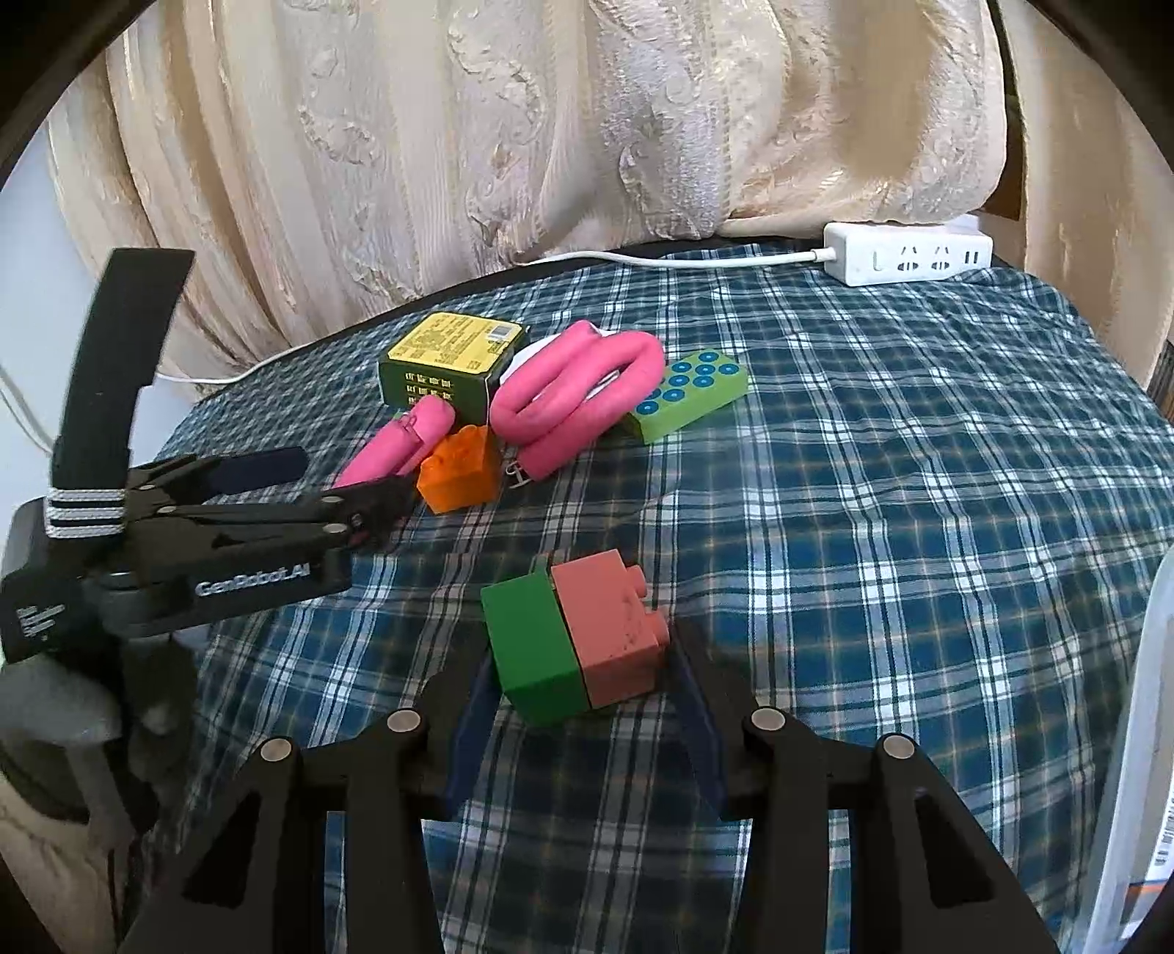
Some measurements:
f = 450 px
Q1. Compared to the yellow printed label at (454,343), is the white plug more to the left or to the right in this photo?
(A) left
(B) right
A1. (B) right

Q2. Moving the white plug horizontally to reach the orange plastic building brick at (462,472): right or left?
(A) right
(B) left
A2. (B) left

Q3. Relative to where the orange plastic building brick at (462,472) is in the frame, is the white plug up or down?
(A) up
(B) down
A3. (A) up

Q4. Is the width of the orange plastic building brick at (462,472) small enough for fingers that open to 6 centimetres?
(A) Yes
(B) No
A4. (A) Yes

